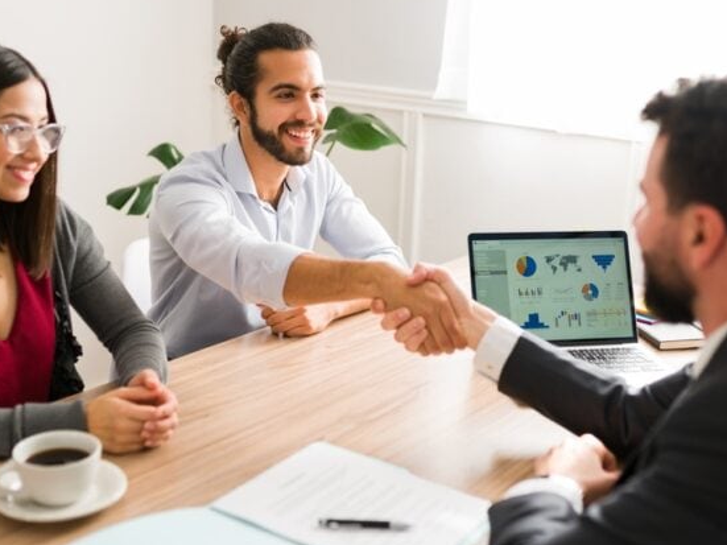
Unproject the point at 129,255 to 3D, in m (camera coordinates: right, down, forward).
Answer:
(-0.56, -0.04, 2.19)

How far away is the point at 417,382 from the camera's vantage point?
1.62 m

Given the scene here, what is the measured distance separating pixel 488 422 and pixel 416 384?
19 centimetres

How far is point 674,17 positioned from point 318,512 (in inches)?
84.1

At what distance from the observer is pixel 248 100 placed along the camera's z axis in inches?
86.3

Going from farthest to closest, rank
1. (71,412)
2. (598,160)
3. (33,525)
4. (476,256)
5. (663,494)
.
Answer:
1. (598,160)
2. (476,256)
3. (71,412)
4. (33,525)
5. (663,494)

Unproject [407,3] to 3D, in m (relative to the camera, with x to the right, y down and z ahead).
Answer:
(0.16, -0.97, 3.29)

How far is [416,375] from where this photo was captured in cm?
166

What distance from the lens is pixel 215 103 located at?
3873 millimetres

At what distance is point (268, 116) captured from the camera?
214 centimetres

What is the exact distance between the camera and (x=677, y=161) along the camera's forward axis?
93 cm

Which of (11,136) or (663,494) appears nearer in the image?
(663,494)

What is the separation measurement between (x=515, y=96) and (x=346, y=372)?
5.54ft

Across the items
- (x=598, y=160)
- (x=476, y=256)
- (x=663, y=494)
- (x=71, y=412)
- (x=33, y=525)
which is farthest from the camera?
(x=598, y=160)

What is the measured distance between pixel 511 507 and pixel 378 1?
2646 mm

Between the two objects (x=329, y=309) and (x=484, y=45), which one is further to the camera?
(x=484, y=45)

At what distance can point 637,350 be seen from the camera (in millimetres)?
1823

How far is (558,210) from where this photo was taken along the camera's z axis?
10.3ft

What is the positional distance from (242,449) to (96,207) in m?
2.32

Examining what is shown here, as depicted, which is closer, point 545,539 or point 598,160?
point 545,539

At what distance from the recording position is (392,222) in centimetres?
354

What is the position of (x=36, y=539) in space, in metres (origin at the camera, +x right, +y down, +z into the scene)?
(-0.38, 0.31, 1.07)

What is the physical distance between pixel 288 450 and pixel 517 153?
2.06m
